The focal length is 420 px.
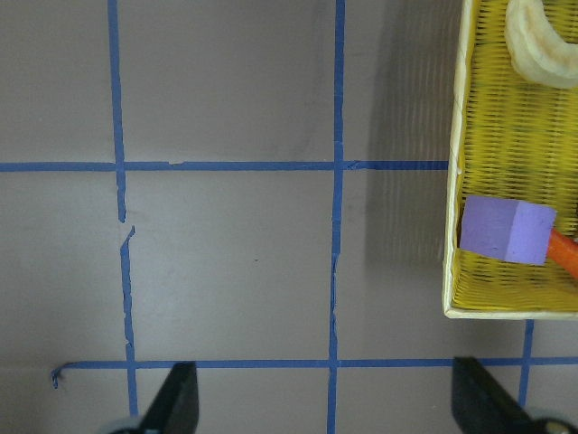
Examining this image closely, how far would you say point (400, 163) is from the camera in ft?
1.537

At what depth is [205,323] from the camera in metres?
0.494

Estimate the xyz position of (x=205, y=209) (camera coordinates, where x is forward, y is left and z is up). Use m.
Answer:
(0.474, 0.096, 0.010)

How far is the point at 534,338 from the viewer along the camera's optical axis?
0.502 meters

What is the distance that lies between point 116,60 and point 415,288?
1.380ft

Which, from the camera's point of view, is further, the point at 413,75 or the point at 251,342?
the point at 251,342

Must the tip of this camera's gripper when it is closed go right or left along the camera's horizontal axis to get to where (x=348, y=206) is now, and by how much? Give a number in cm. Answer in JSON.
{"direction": "right", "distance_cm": 5.3}

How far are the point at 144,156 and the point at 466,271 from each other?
14.95 inches

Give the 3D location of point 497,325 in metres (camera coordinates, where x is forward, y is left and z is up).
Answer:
(0.499, -0.247, -0.128)

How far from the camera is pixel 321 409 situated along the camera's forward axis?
20.12 inches

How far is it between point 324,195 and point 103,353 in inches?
12.68

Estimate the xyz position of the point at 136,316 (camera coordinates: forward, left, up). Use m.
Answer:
(0.492, 0.180, -0.114)

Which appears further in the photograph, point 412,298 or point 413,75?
point 412,298

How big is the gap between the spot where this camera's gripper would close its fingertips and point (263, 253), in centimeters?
32.5

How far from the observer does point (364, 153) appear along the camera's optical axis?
46.6 centimetres

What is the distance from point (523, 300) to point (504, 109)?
205 millimetres

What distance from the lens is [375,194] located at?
47.3 cm

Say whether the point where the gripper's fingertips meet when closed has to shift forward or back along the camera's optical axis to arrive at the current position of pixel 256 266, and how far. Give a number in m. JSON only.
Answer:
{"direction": "forward", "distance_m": 0.324}

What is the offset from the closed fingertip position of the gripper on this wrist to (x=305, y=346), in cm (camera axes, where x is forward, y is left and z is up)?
(33.9, -0.6, -9.5)

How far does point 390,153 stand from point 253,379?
311mm

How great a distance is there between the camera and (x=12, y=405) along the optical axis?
1.663 ft

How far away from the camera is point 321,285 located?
488mm

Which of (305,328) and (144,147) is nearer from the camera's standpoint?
(144,147)

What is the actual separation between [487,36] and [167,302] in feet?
1.503

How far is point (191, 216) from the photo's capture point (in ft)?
1.558
